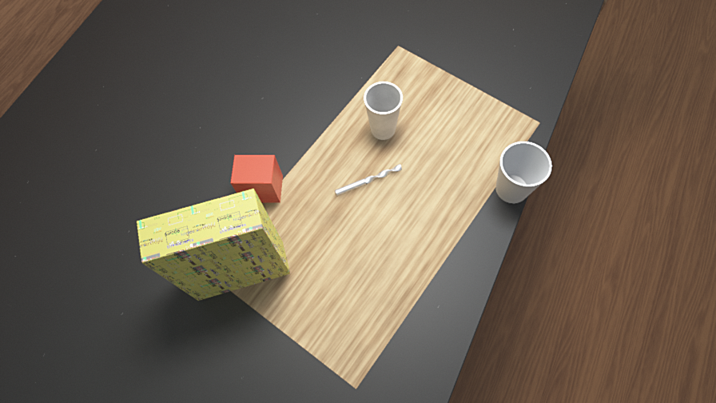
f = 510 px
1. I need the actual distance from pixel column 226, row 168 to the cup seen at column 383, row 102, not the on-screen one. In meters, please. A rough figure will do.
0.31 metres
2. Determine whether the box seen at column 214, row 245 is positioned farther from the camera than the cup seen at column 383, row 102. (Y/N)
N
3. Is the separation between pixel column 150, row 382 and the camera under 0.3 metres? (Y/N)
N
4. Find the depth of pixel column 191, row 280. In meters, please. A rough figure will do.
0.76 metres
